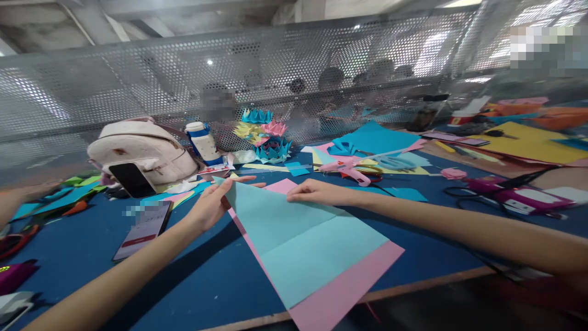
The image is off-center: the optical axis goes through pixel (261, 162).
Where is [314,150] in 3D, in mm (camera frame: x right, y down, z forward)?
(217, -68, 586)

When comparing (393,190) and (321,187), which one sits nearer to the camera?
(321,187)

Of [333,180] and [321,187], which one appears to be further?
[333,180]

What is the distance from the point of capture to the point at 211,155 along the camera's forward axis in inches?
21.44

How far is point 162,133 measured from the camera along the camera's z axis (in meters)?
0.440

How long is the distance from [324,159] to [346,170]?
146 mm

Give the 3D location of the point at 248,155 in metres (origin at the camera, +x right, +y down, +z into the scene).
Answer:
(-0.056, -0.039, 0.573)

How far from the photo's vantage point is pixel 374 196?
233 mm

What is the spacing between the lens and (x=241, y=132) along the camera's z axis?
512mm

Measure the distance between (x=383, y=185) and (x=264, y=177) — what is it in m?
0.323

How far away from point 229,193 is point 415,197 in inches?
16.23

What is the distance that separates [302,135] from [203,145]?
0.486m

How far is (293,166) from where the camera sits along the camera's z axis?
1.660ft

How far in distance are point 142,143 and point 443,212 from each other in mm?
650

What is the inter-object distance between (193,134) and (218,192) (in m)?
0.354

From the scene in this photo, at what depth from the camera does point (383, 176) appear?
39.5cm

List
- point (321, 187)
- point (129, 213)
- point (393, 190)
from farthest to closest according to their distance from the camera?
point (129, 213)
point (393, 190)
point (321, 187)

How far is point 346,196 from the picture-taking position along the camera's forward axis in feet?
0.812

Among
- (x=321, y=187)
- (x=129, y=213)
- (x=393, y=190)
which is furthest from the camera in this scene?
(x=129, y=213)

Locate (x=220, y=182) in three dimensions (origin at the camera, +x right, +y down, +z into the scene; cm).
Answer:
(-7.8, 4.9, 26.7)

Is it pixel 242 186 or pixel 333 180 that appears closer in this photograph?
pixel 242 186

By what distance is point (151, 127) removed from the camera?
42.6 centimetres

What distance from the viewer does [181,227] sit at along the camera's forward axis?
0.217m
